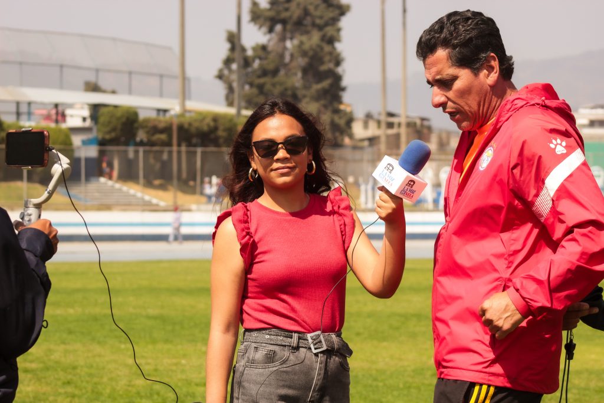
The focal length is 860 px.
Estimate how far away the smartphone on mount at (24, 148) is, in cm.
339.6
